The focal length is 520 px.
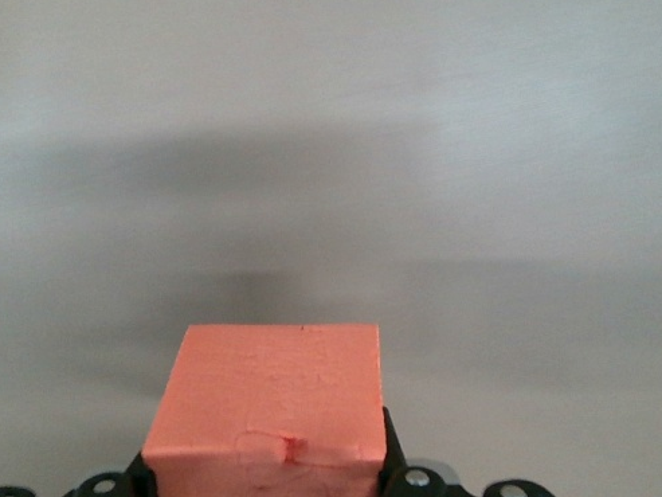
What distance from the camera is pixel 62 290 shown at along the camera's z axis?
27.8cm

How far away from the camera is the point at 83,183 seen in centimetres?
26.5

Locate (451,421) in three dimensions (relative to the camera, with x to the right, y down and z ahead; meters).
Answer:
(0.064, 0.092, 0.280)

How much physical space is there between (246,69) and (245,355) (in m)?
0.152

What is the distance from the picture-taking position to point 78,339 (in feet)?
0.928

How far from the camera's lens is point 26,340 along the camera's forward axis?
0.285 metres

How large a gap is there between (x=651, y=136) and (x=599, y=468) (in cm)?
17.3

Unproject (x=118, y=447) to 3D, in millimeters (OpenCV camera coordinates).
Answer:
(-122, 115, 295)

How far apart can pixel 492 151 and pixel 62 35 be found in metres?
0.219

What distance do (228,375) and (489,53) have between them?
0.619ft

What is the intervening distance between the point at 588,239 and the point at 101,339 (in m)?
0.259

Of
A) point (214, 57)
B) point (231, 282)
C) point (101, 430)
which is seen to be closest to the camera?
point (214, 57)

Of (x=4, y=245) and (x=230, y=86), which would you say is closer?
(x=230, y=86)

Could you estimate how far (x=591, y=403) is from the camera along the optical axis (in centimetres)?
27.3

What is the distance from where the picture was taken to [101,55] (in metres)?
0.252

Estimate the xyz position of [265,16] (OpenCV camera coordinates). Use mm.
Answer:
(-31, -110, 244)

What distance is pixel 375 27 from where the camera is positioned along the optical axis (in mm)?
242

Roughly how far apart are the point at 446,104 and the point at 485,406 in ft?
0.514

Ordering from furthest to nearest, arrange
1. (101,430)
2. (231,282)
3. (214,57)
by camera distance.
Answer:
(101,430), (231,282), (214,57)

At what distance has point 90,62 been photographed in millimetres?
252

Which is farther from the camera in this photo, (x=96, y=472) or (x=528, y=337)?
(x=96, y=472)

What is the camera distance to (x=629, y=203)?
0.252 meters

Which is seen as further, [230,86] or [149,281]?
[149,281]
